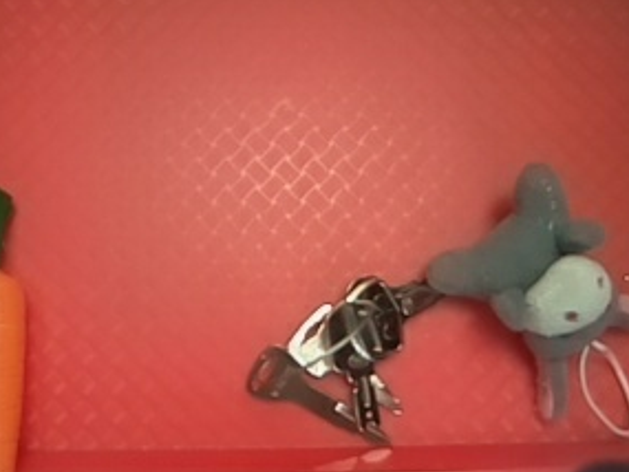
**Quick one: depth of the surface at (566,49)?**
It's roughly 30.6 cm from the lens.

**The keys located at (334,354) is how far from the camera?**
About 27.0 cm from the camera.

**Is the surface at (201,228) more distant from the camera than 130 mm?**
Yes

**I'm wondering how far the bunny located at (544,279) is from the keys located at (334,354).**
About 7.9 cm apart.

